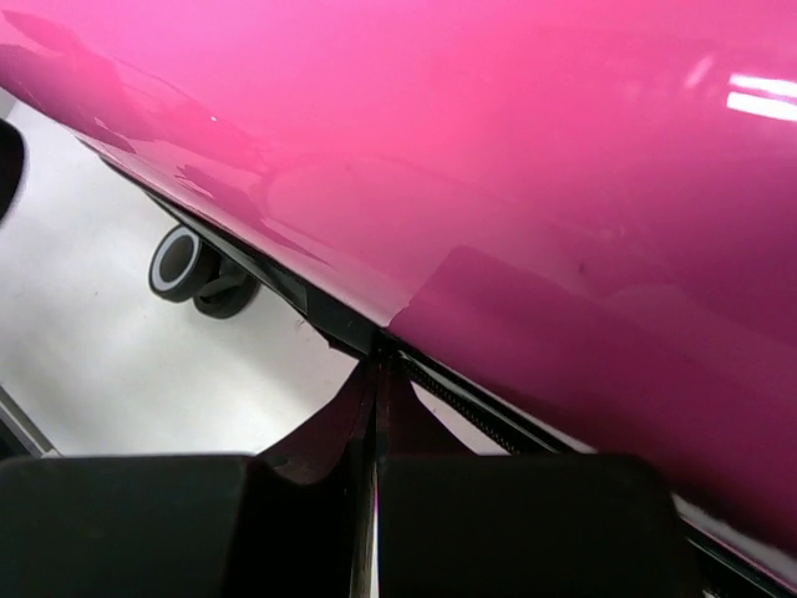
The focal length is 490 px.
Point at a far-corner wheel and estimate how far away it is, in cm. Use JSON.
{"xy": [228, 293], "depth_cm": 33.9}
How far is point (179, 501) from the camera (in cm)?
3.2
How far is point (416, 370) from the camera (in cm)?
13.5
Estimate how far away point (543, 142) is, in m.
0.07
